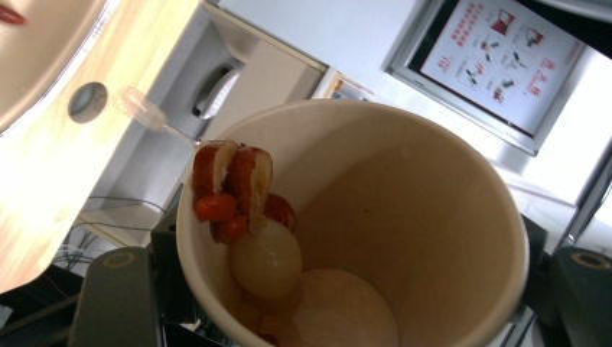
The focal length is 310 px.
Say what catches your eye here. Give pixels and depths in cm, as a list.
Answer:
- paper cup (361, 217): 13.3 cm

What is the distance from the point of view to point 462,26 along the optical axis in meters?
1.389

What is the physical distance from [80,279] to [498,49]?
198.6 cm

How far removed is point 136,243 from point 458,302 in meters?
1.599

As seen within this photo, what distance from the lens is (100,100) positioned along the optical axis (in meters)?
0.349

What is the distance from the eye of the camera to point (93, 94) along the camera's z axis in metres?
0.335

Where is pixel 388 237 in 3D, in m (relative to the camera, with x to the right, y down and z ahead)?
(0.034, 0.026, 0.127)

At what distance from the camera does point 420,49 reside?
1404mm

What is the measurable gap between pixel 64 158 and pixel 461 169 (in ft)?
1.328

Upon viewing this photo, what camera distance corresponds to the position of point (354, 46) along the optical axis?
1418mm

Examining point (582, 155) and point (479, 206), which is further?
point (582, 155)

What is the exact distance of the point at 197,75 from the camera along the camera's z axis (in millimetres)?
1723

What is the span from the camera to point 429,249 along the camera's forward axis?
102mm

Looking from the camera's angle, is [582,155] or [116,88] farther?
[582,155]

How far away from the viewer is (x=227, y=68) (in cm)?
199.4

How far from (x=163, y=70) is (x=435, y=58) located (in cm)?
123.0

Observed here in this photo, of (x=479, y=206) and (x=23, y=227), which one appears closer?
(x=479, y=206)

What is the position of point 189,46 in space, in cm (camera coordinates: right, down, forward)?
(-56.1, -61.3, 151.8)
